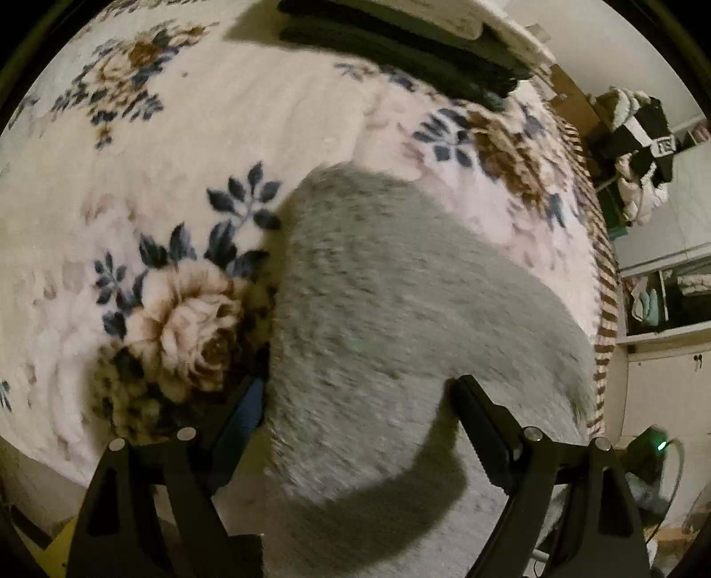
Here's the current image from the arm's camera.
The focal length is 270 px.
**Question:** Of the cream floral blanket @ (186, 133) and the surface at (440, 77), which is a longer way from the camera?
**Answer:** the surface at (440, 77)

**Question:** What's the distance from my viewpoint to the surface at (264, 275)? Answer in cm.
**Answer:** About 17.1 cm from the camera.

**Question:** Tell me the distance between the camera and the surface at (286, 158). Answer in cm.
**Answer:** Close to 17.0 cm.

